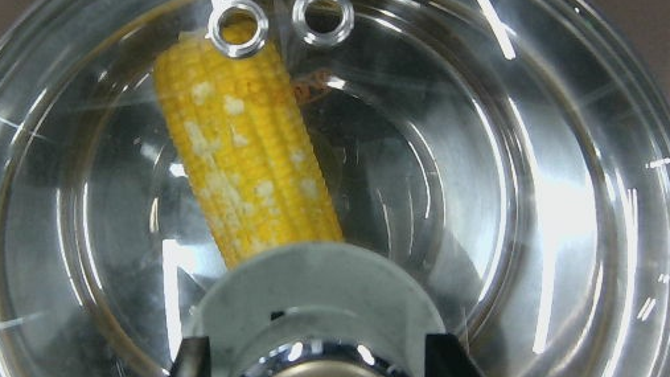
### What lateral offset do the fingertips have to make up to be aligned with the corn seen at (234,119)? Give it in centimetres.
Left 2.5 cm.

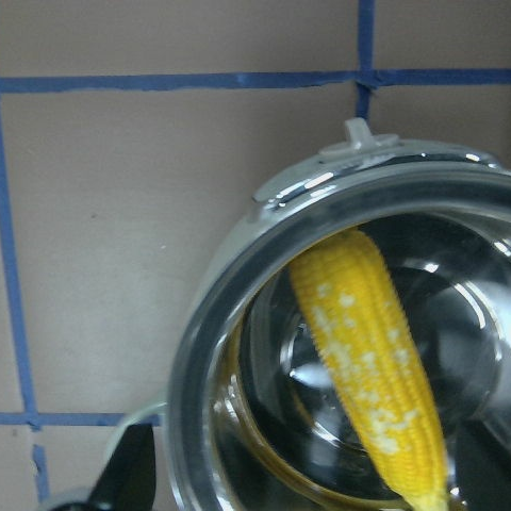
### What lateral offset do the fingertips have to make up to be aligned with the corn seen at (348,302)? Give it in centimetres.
Right 3.0 cm.

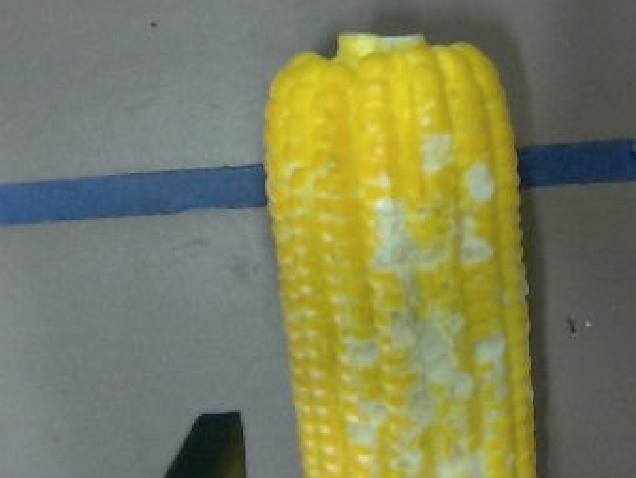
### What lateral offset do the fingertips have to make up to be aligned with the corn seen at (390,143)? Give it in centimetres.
Left 2.1 cm.

